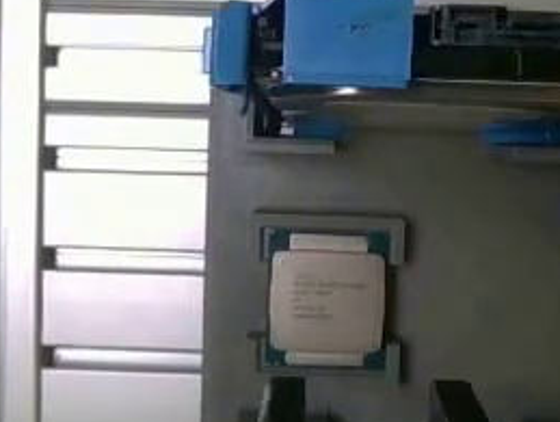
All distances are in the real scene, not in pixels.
Prompt: Can you measure the spot at pixel column 435, row 113 to the spot at pixel column 251, row 89?
Response: Around 142 mm

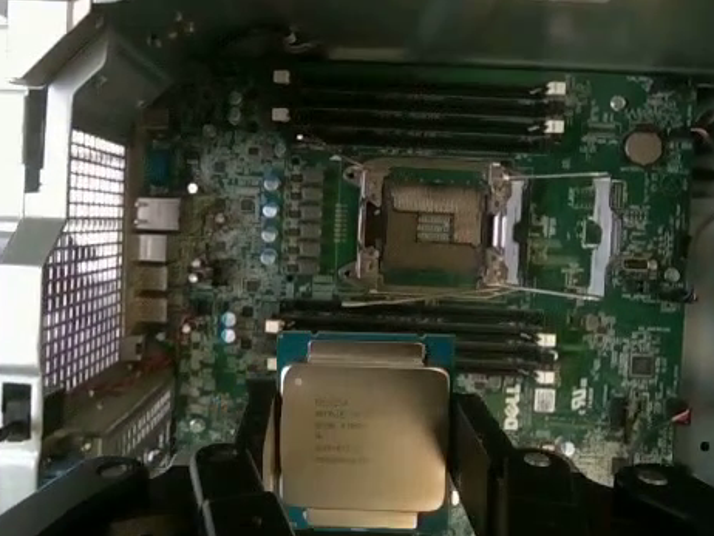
Prompt: Can you measure the spot at pixel column 167, row 495 to the spot at pixel column 124, row 377?
Response: Around 222 mm

